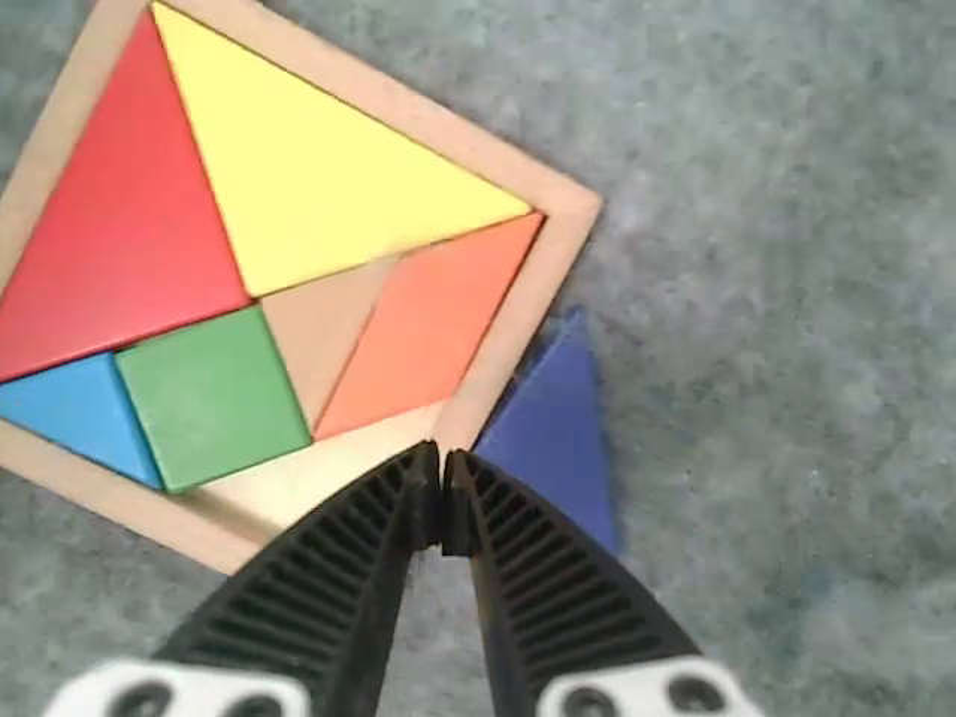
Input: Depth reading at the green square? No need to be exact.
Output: 16 cm
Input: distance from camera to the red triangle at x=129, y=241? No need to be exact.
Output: 15 cm
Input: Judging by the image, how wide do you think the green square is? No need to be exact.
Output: 4 cm
